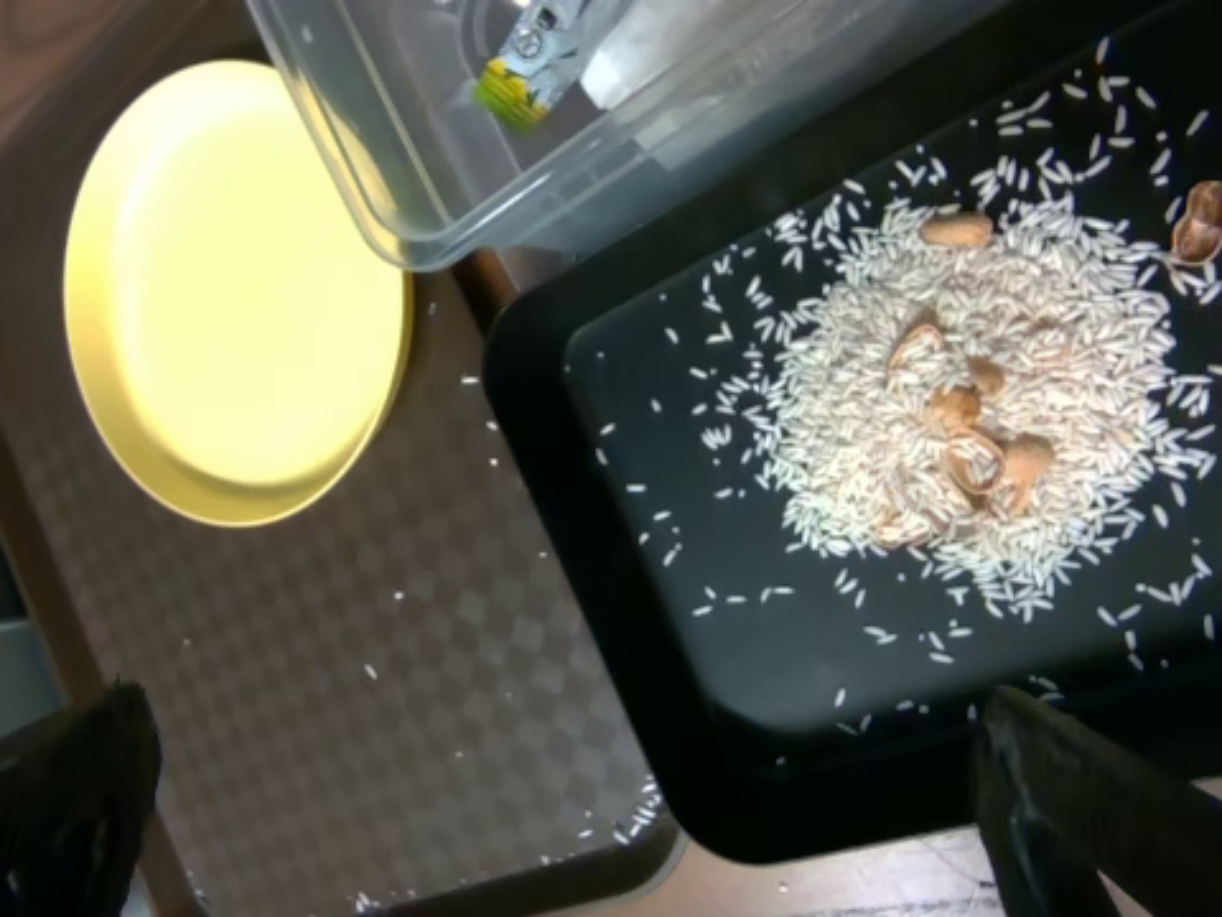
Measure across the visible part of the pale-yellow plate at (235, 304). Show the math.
Physical size ≈ 17.9 cm
Edges: (111, 131), (333, 484)
Size in the image = sqrt((333 - 111)^2 + (484 - 131)^2) = 417 px
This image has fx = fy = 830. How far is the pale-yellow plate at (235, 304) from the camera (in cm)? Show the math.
Depth = focal length * physical size / size in the image = 830 * 17.9 / 417 = 35.6 cm
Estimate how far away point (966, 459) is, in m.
0.240
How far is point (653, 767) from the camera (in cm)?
26.3
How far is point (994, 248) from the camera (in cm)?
23.2
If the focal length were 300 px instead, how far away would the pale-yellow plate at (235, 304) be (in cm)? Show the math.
Depth = focal length * physical size / size in the image = 300 * 17.9 / 417 = 12.9 cm
